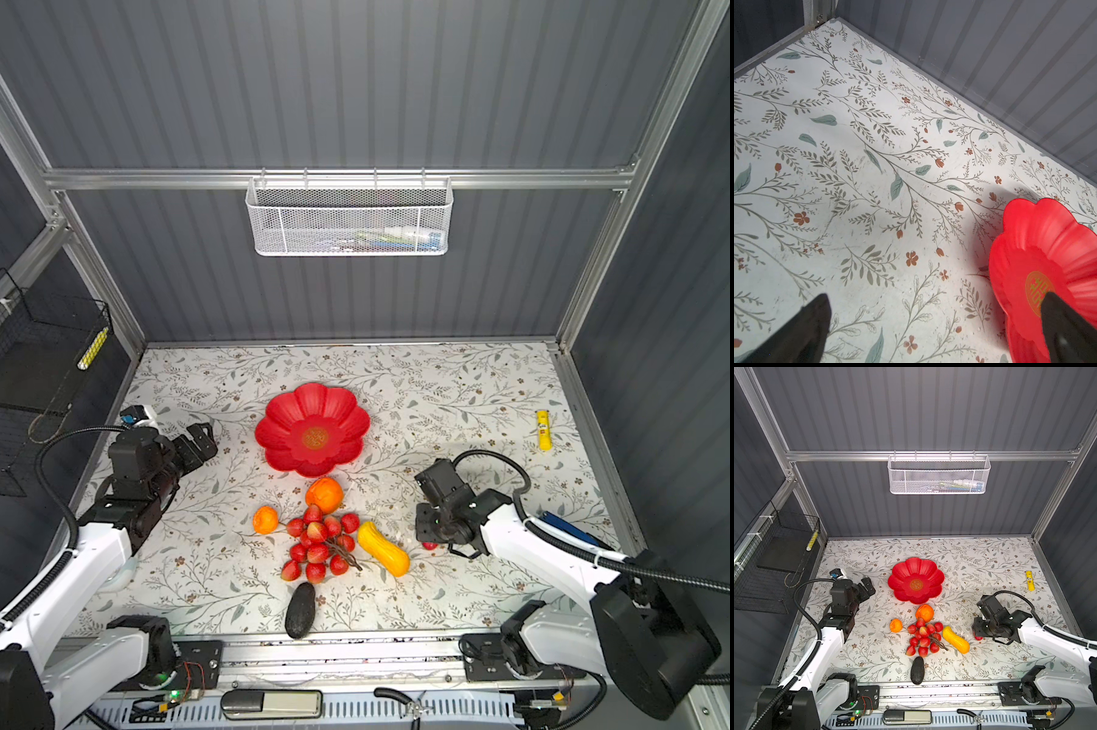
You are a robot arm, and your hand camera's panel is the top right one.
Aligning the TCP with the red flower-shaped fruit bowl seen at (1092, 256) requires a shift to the right.
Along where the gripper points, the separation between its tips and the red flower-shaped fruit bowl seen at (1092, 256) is 19 cm.
